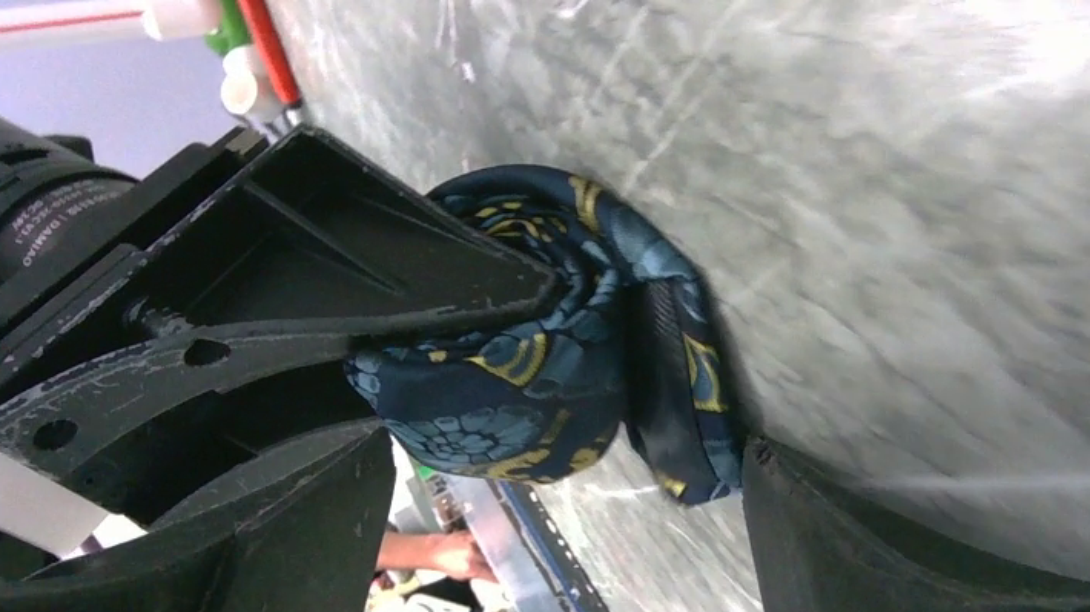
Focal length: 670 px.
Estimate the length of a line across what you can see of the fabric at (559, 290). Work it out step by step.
Actual size ≈ 7.9 cm
Edge pixels: (535, 483), (574, 175)
Apparent size = √((574 − 535)² + (483 − 175)²) = 310 px
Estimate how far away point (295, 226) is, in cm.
16.5
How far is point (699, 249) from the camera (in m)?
0.136
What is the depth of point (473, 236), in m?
0.168
